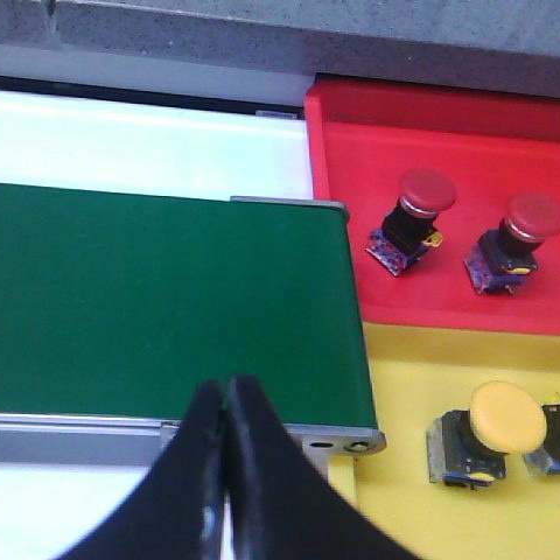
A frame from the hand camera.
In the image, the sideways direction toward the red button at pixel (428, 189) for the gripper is right.
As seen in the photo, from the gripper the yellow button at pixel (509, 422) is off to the right.
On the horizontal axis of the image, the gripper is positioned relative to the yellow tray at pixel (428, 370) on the left.
